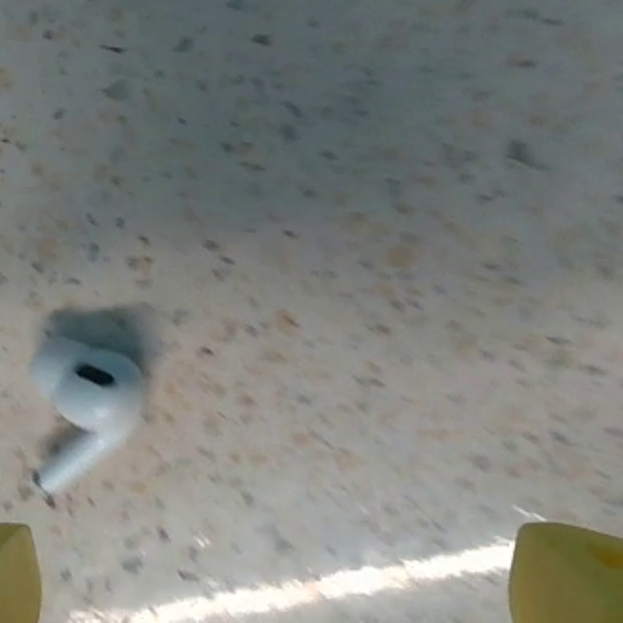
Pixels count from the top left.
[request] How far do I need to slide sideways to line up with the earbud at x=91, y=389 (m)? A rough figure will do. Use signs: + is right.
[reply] -0.03
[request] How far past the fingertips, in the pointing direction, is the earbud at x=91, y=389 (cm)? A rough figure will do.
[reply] 4
